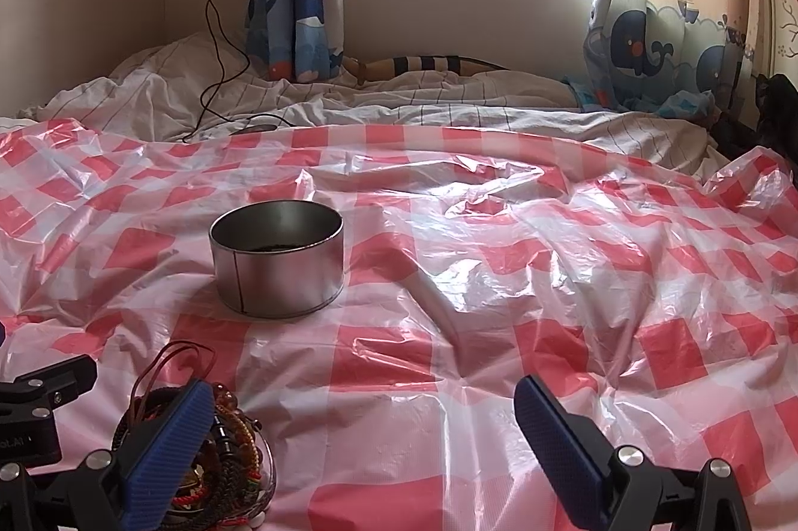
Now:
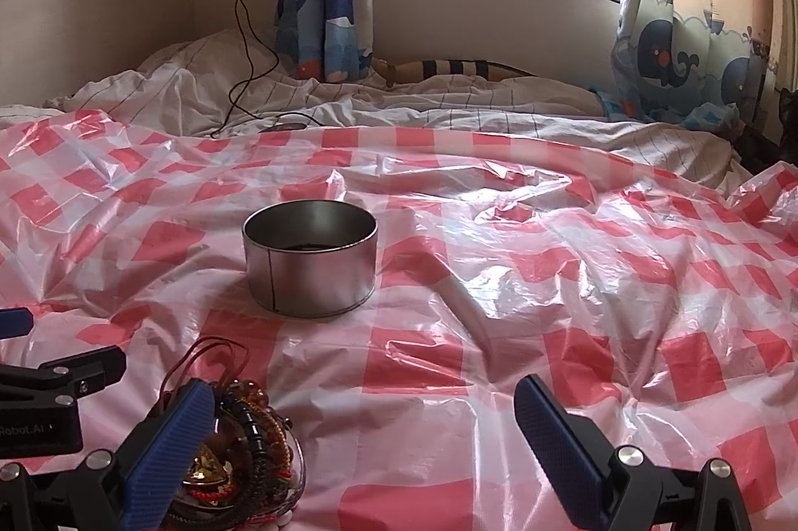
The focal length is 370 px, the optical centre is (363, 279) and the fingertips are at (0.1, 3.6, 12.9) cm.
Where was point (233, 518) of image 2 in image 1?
[204, 521]
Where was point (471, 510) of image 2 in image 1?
[441, 507]
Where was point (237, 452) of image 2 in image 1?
[207, 454]
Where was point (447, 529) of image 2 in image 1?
[417, 527]
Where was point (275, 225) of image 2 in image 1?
[242, 226]
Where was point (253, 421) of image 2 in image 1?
[221, 423]
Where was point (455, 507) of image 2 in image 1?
[425, 505]
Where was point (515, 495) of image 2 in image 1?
[487, 491]
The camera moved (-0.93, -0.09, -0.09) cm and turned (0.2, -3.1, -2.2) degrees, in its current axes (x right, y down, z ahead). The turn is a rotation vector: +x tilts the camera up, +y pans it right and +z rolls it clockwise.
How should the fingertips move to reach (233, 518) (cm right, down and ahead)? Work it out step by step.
In image 1: (204, 521)
Lens distortion: too large to triangulate
Depth by eye ≈ 12.6 cm
Right of the camera ≈ -5.5 cm
Down from the camera ≈ 10.2 cm
Offset = (right, down, depth) - fingertips = (-5.5, 10.2, 12.6) - (0.1, 3.6, 12.9) = (-5.6, 6.6, -0.3) cm
Between the fingers? no
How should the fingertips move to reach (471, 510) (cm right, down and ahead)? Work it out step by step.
In image 1: (441, 507)
Lens distortion: too large to triangulate
Depth by eye ≈ 11.9 cm
Right of the camera ≈ 4.2 cm
Down from the camera ≈ 9.0 cm
Offset = (right, down, depth) - fingertips = (4.2, 9.0, 11.9) - (0.1, 3.6, 12.9) = (4.1, 5.4, -1.0) cm
Between the fingers? no
